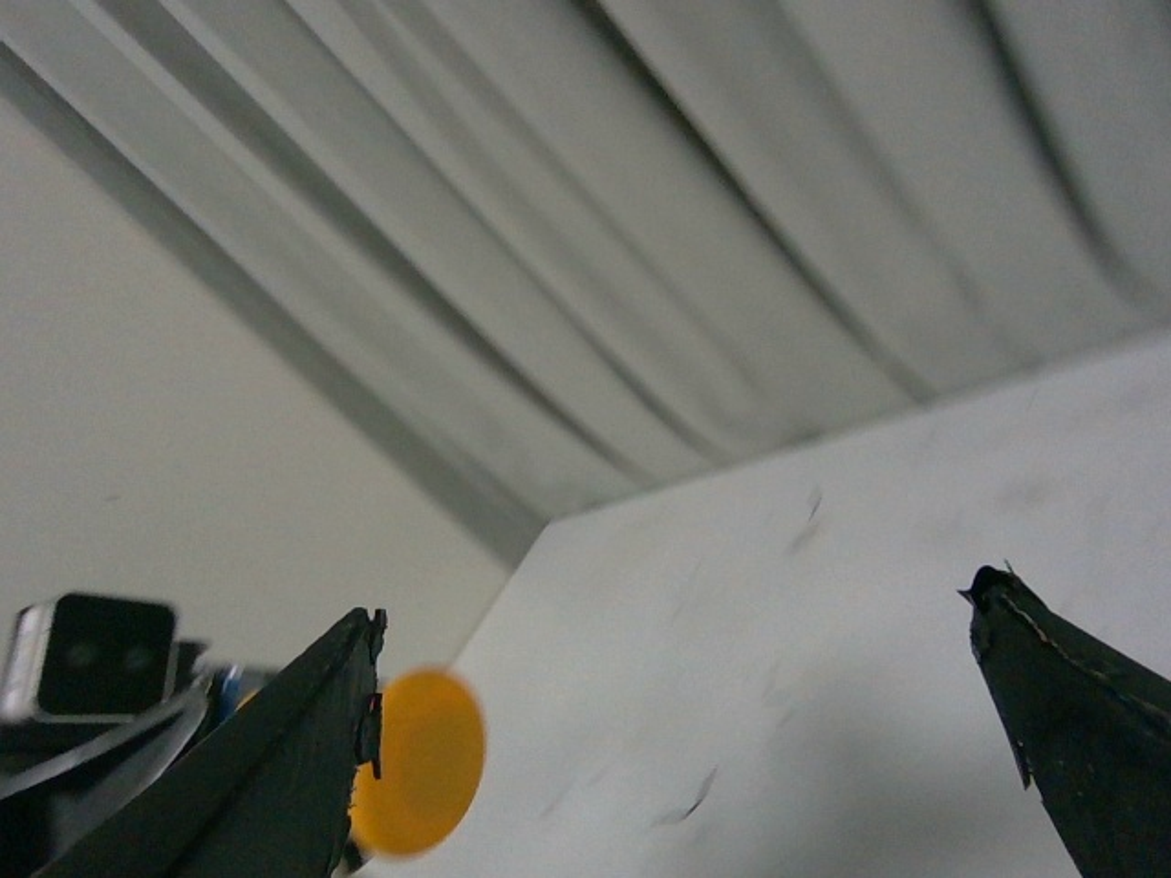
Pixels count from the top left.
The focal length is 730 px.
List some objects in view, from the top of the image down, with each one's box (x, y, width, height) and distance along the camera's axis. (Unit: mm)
1. gray curtain: [0, 0, 1171, 558]; 626 mm
2. black and white device: [0, 593, 176, 131]; 225 mm

